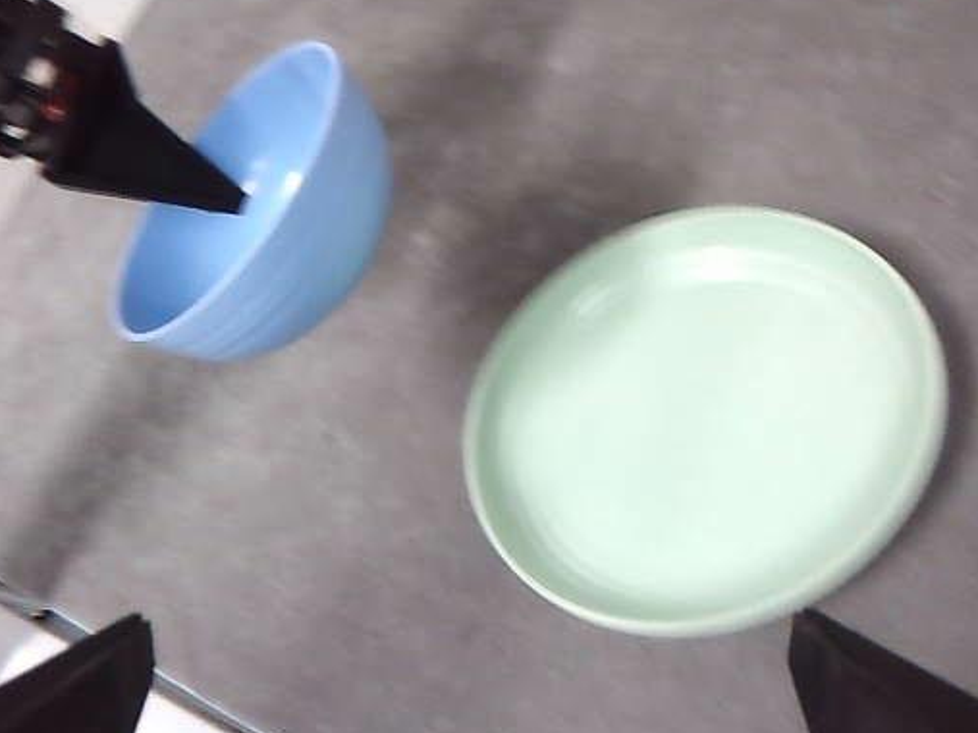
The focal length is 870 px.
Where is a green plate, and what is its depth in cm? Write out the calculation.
Position in the image: (706, 419)
Opposite edges: (538, 591), (875, 254)
Apparent span = sqrt((875 - 538)^2 + (591 - 254)^2) = 477 px
True span: about 19.3 cm
Distance from the camera = focal length * true span / apparent span = 870 * 19.3 / 477 = 35.2 cm
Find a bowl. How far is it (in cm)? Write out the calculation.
Position in the image: (272, 255)
Opposite edges: (180, 354), (360, 87)
Apparent span = sqrt((360 - 180)^2 + (354 - 87)^2) = 322 px
True span: about 12.2 cm
Distance from the camera = focal length * true span / apparent span = 870 * 12.2 / 322 = 33.0 cm
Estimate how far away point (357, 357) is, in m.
0.505
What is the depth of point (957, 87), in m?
0.397
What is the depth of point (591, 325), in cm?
42.8
